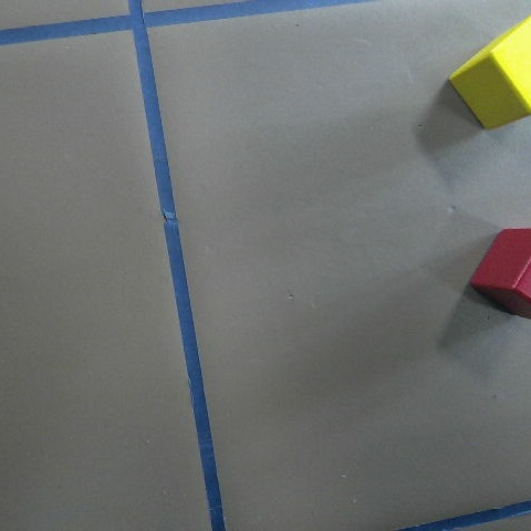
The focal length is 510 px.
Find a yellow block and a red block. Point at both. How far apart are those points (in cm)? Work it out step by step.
Yellow block: at (518, 72), depth ≈ 32.7 cm
Red block: at (522, 271), depth ≈ 34.0 cm
Gap across the image ≈ 12.8 cm
Depth gap = 34.0 − 32.7 = 1.3 cm
Total distance = √(gap across the image² + depth gap²) = √(12.8² + 1.3²) = 12.9 cm
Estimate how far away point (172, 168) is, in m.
0.36
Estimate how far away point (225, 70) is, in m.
0.36
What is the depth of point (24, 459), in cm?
36.1
